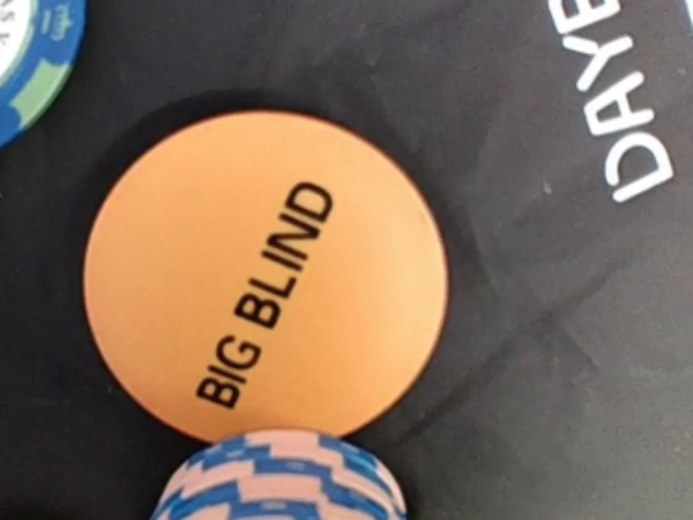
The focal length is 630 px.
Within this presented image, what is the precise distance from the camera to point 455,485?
0.098 metres

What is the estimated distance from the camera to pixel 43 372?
0.279ft

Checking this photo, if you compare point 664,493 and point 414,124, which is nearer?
point 414,124

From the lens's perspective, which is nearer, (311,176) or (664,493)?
(311,176)

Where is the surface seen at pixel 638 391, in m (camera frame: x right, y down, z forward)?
(0.050, 0.022, 0.098)

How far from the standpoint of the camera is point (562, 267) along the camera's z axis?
0.090m

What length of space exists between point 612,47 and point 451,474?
70 millimetres

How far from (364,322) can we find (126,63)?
1.84 inches

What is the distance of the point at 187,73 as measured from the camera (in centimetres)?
7.6

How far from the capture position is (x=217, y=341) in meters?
0.083

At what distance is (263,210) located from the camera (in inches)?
3.14

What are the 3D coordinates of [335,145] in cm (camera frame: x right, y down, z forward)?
(-0.1, -1.4, 7.9)

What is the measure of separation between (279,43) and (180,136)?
0.017 meters

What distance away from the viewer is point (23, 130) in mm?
73

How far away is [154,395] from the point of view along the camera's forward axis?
0.085 meters

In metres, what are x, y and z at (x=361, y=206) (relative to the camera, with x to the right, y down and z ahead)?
(0.002, -0.007, 0.081)

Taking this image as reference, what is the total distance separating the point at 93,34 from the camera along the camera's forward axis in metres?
0.073

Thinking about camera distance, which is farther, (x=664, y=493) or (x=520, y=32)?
(x=664, y=493)

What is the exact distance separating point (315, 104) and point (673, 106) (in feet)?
0.179

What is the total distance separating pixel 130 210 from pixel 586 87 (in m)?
0.065

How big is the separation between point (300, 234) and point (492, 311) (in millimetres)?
31
